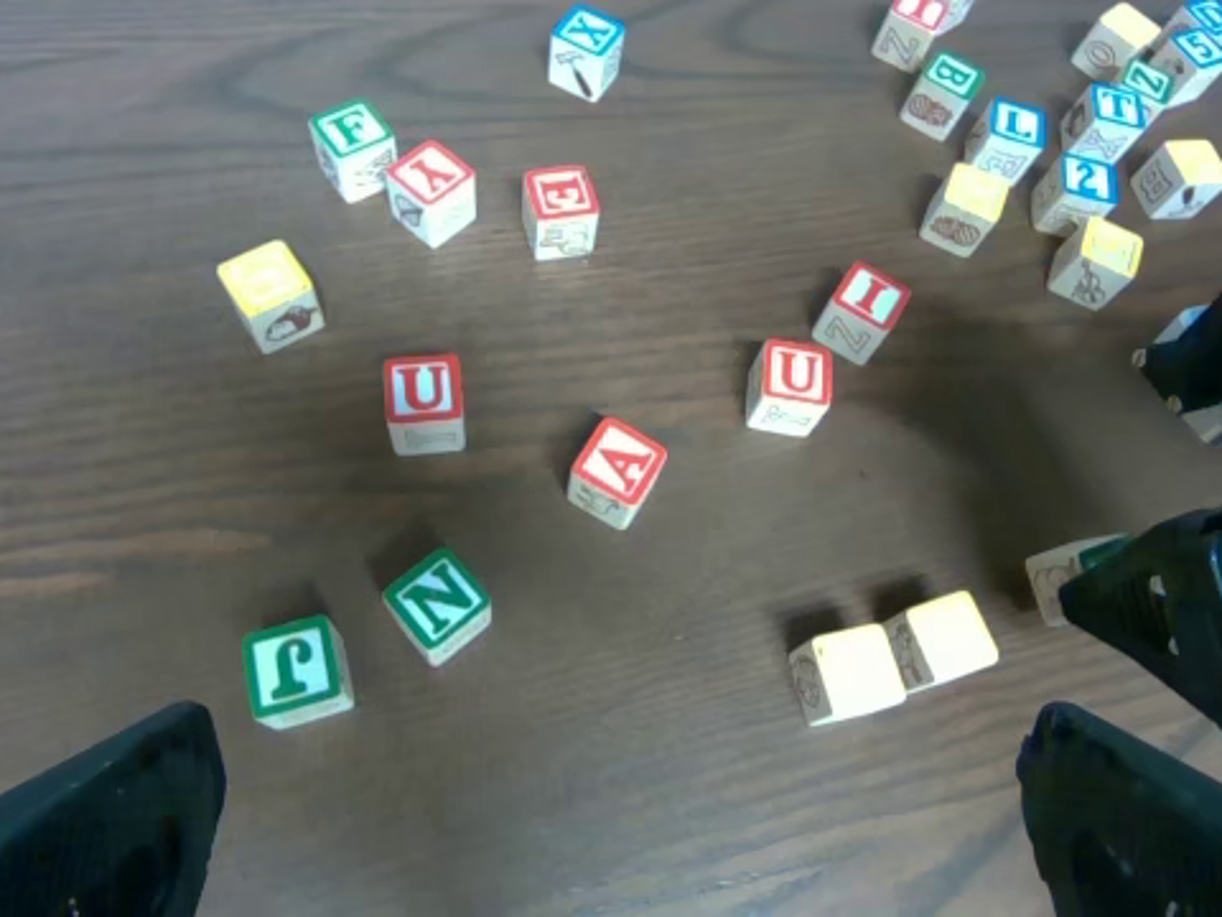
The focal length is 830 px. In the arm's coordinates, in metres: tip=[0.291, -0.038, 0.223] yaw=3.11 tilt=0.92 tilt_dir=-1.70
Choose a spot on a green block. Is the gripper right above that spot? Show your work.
Green block: pixel (436, 597)
Spot straight below the gripper: (526, 829)
Error right in the picture ≈ -0.038 m
Error up in the picture ≈ 0.075 m
Picture right, in the arm's axes = (cos(yaw), sin(yaw)) = (cos(3.11), sin(3.11)) = (-1.000, 0.032)
Picture up, in the arm's axes = (-sin(yaw), cos(yaw)) = (-0.032, -1.000)
Move = error right × picture right + error up × picture up = -0.038 × (-1.000, 0.032) + 0.075 × (-0.032, -1.000) = (0.036, -0.076) m
New position = tip + move = (0.291, -0.038) + (0.036, -0.076) = (0.327, -0.114) m
Distance to move = √(0.036² + (-0.076)²) = 0.084 m
Lined up (within 0.02 m)? 0.084 ≥ 0.02, so no
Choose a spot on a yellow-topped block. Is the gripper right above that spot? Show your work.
Yellow-topped block: pixel (266, 278)
Spot straight below the gripper: (526, 829)
Error right in the picture ≈ -0.123 m
Error up in the picture ≈ 0.206 m
Picture right, in the arm's axes = (cos(yaw), sin(yaw)) = (cos(3.11), sin(3.11)) = (-1.000, 0.032)
Picture up, in the arm's axes = (-sin(yaw), cos(yaw)) = (-0.032, -1.000)
Move = error right × picture right + error up × picture up = -0.123 × (-1.000, 0.032) + 0.206 × (-0.032, -1.000) = (0.116, -0.210) m
New position = tip + move = (0.291, -0.038) + (0.116, -0.210) = (0.407, -0.248) m
Distance to move = √(0.116² + (-0.210)²) = 0.240 m
Lined up (within 0.02 m)? 0.240 ≥ 0.02, so no
